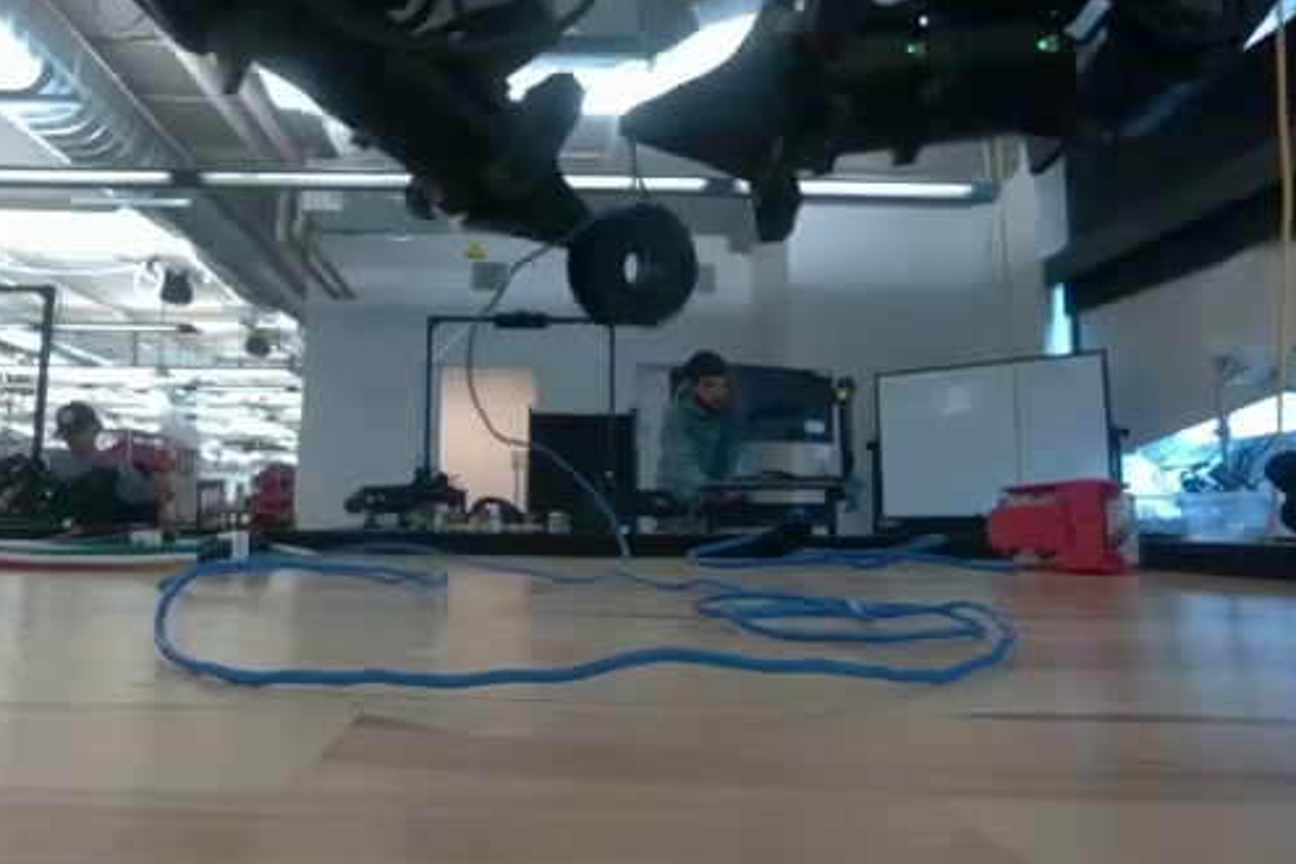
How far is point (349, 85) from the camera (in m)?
0.408
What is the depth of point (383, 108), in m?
0.415
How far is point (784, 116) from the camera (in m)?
0.409
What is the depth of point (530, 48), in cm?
43.7
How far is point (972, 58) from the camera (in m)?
0.397
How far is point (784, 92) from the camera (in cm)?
39.4
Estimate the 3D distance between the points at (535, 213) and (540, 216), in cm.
0.4
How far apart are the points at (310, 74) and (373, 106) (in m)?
0.032
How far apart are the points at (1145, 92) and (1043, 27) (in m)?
0.057
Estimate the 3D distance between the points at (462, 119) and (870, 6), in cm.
19.0
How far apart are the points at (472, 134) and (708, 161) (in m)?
0.121
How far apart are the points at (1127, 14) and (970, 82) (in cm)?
6.9
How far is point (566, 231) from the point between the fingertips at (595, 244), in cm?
2.7
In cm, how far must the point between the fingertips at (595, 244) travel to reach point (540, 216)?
4.6
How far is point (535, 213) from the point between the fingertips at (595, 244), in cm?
5.0
